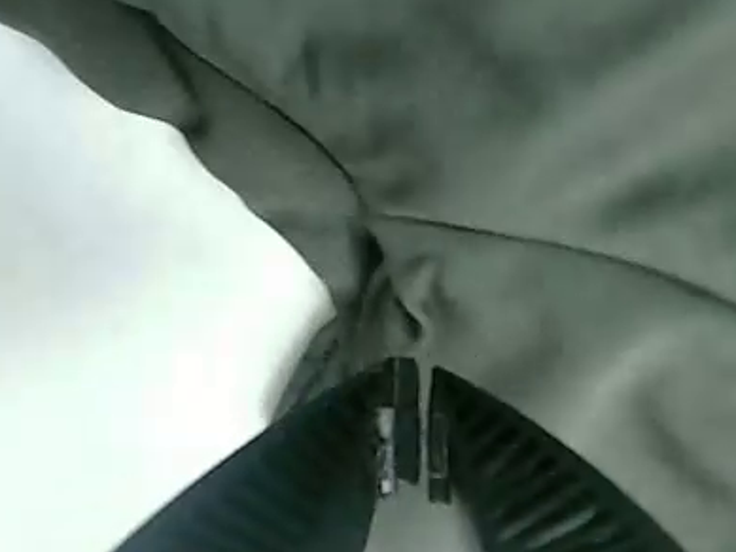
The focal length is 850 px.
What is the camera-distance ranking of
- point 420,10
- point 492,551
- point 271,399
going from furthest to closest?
point 271,399 > point 420,10 > point 492,551

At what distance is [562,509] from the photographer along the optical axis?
0.316 feet

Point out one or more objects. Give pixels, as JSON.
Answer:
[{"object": "cloth", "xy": [651, 116]}]

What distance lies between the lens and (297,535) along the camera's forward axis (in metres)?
0.096

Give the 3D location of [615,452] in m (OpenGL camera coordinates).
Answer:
(0.050, -0.036, -0.169)

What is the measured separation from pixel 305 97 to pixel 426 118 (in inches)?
0.87

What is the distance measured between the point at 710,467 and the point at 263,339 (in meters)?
0.095

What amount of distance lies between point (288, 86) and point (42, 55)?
45 millimetres

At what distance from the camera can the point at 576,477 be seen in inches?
4.01

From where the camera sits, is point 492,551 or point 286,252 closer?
point 492,551

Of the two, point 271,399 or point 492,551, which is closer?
point 492,551

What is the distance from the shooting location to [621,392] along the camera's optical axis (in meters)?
0.164

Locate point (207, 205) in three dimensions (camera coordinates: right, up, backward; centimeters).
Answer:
(-3.1, 1.4, -16.9)

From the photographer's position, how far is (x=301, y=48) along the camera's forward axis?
15.4 centimetres

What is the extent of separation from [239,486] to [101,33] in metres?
0.094

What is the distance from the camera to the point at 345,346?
0.567 feet

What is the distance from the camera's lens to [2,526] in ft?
0.671

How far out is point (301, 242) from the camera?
167mm
